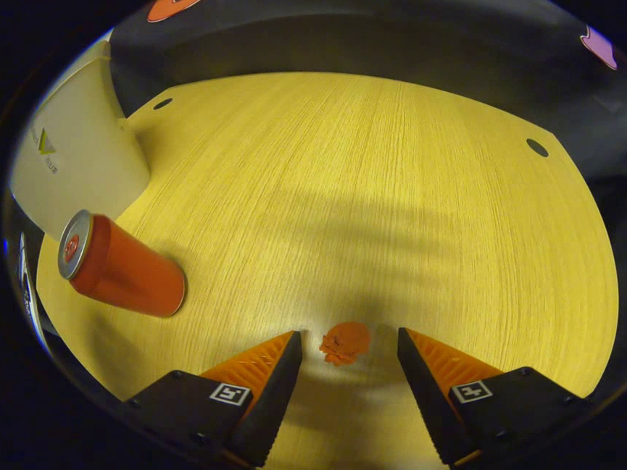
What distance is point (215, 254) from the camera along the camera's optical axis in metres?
0.198

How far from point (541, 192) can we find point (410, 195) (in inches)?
8.96

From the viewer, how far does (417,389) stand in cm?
8.5

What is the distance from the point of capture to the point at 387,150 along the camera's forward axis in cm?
24.5

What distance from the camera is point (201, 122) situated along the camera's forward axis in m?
0.308

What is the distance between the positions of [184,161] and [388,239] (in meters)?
0.276

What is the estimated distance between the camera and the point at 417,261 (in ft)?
0.595

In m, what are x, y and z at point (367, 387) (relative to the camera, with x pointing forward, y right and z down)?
(0.137, 0.035, 0.133)

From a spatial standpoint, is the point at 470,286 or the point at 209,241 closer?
the point at 470,286

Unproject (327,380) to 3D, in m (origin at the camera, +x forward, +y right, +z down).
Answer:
(0.143, 0.005, 0.125)

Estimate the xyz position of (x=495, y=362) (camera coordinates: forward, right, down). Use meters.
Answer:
(0.127, 0.154, 0.133)

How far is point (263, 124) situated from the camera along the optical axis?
0.932 ft

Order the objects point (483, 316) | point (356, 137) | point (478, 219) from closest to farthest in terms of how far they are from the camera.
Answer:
point (483, 316) → point (478, 219) → point (356, 137)

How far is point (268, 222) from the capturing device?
0.209 m

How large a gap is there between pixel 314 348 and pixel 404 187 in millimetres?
189

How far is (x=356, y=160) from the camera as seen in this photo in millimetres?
239

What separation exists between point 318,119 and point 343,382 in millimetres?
336

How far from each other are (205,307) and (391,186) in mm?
218

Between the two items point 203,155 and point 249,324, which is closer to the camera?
point 249,324

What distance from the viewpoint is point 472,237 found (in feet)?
0.610

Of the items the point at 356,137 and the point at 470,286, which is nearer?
the point at 470,286

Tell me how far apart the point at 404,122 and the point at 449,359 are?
1.050ft

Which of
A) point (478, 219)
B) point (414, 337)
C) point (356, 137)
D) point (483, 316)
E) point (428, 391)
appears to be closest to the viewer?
point (428, 391)
